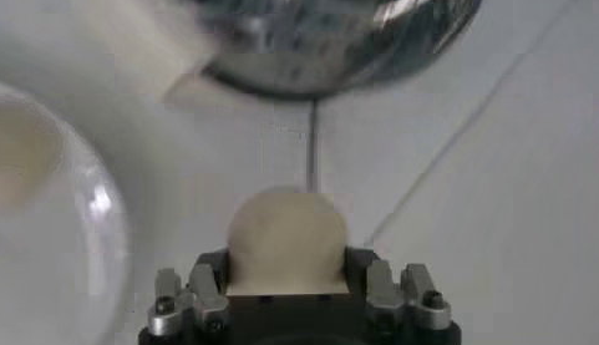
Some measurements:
> Which object has the greater depth, point (583, 9) or point (69, 273)?
Point (583, 9).
> Which object has the greater depth, point (546, 213) or point (14, 285)?
Point (546, 213).
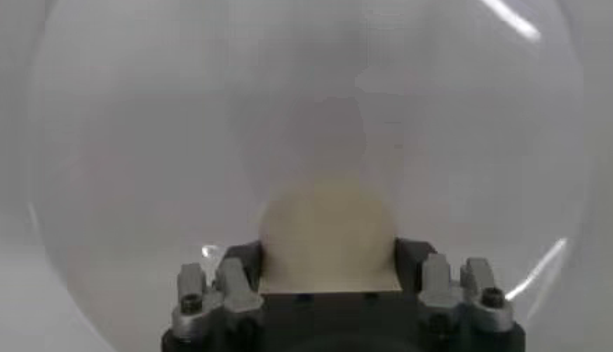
> Which object has the greater depth, point (48, 201) or point (504, 338)?
Point (48, 201).
> Which object has the greater depth, point (585, 281) or point (66, 62)?
Point (585, 281).
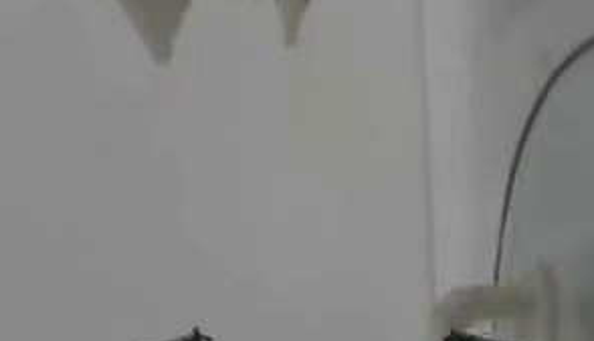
> Which object has the greater depth, point (524, 79) or point (87, 249)?
Point (87, 249).
> Which object has the greater depth, point (23, 152) or point (516, 170)?
Point (23, 152).
